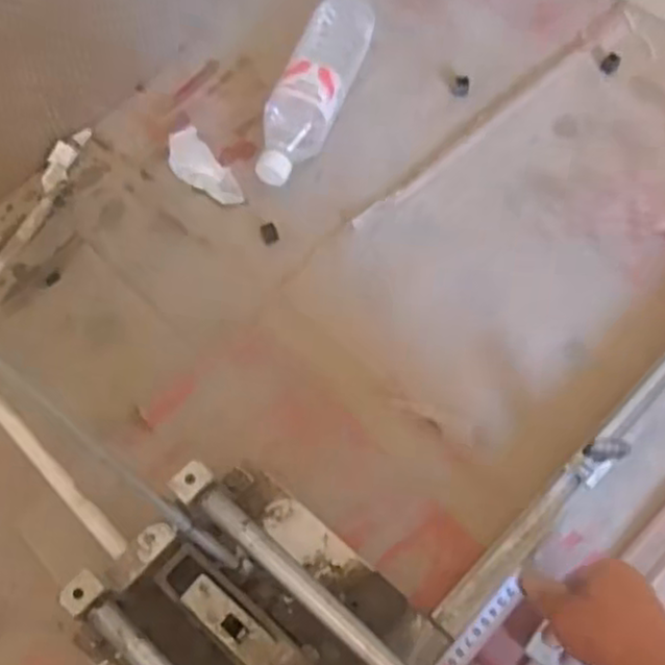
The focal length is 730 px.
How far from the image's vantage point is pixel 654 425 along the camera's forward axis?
0.620m

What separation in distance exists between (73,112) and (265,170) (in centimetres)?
21.0

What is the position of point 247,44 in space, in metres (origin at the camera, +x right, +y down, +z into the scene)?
(-0.091, -0.303, 0.824)

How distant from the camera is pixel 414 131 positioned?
0.769m

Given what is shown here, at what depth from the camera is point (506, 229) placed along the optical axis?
71.1 centimetres

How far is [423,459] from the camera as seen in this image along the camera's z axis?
630 mm

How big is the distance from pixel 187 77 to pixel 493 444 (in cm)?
51.8

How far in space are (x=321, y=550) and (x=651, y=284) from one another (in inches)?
15.37

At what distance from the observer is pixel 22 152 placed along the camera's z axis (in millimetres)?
736

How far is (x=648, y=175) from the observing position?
73.9 cm

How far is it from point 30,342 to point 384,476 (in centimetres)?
34.3

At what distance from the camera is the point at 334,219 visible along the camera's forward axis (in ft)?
2.380

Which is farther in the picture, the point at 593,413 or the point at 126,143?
the point at 126,143

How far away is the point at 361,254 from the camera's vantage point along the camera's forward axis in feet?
2.324

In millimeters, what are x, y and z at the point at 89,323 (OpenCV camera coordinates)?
(-225, -3, 684)

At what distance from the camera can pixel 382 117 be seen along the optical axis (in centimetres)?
78.3

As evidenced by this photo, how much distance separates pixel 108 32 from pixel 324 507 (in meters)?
0.509

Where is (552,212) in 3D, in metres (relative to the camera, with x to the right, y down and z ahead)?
(0.213, -0.110, 0.717)

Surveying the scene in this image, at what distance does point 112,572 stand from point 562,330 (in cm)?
43.3
